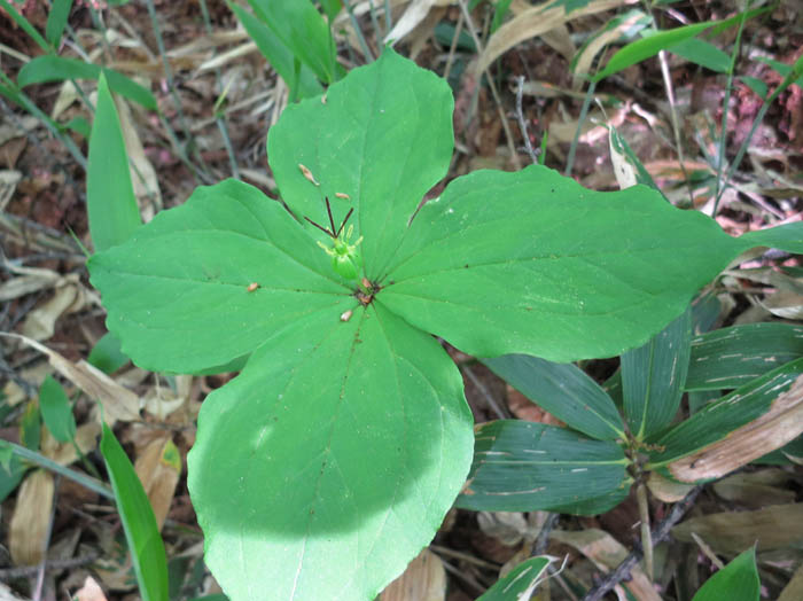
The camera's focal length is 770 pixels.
What's the range from the camera to the dark dry stick near 522,119? Roughly is fine.
27 cm
What is the true length of the broad green leaf near 548,265, not its size in pixels? Roughly is fine.
10 cm
How much distance separates the camera from the broad green leaf near 548,265? Roughly is fine.
21 cm
Would you mind estimating how wide the broad green leaf near 548,265 is? Roughly is fine.
5 cm
